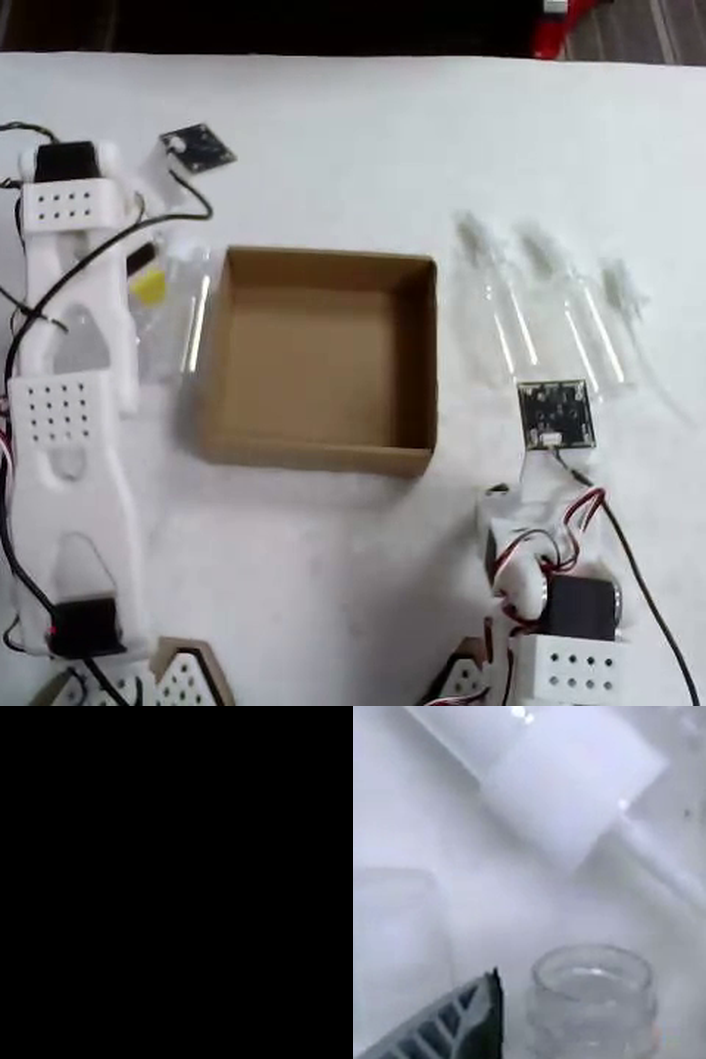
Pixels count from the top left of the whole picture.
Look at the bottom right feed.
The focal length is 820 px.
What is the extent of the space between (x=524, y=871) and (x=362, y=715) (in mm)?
36

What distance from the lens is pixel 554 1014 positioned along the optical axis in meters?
0.142

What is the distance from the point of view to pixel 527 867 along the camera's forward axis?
0.138 m

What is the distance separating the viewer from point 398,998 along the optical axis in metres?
0.148

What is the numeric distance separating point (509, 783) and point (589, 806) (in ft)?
0.043

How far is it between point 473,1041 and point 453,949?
2.9 cm

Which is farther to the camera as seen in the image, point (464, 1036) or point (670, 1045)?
point (670, 1045)

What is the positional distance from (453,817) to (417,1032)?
38 mm

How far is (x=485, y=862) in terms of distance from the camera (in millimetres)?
138

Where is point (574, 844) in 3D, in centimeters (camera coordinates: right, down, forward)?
(0.7, -0.6, 12.8)

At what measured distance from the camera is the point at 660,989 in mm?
143

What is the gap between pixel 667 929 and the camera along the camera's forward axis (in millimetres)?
139

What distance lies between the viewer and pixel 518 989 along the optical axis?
0.473 feet

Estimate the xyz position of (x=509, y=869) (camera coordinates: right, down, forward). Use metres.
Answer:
(-0.003, -0.002, 0.138)

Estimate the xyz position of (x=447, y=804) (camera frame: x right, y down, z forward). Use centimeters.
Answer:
(-1.3, -1.3, 13.5)

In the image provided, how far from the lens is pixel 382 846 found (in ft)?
0.455

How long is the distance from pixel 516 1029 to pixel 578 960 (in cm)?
1.6

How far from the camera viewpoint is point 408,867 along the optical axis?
5.50 inches
